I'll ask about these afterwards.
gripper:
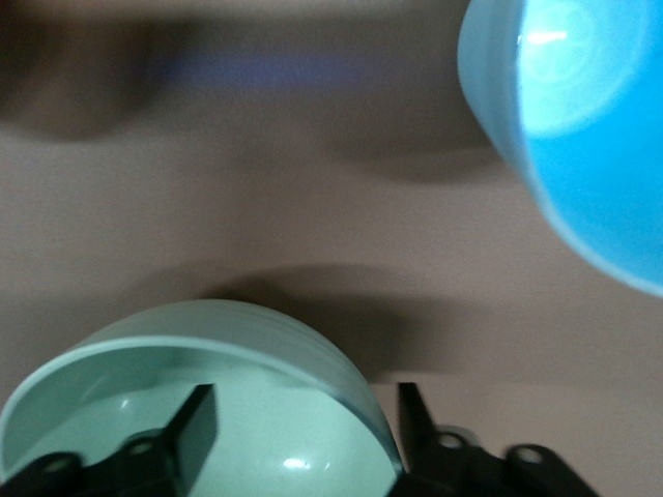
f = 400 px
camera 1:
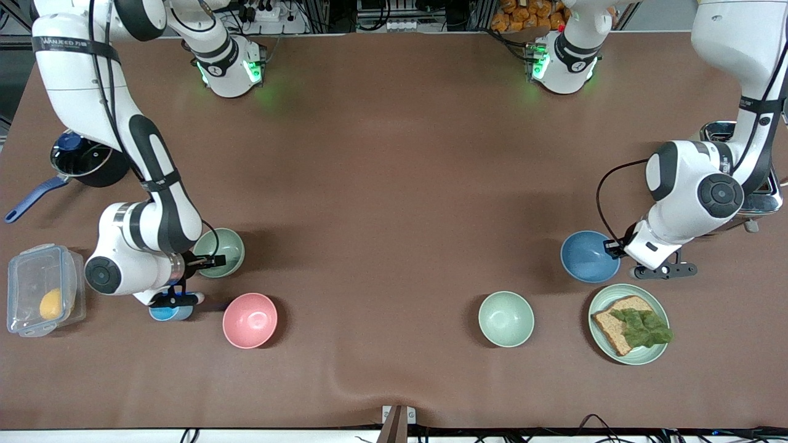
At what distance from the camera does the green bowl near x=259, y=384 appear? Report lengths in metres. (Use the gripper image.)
0.189
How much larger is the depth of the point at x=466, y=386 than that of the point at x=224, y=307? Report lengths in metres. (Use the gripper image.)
0.046
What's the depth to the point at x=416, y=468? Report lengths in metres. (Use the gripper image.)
0.094
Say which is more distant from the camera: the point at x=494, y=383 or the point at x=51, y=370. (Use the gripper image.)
point at x=494, y=383
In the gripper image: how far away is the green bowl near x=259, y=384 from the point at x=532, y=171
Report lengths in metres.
0.148
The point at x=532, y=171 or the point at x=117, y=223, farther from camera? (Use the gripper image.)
point at x=117, y=223
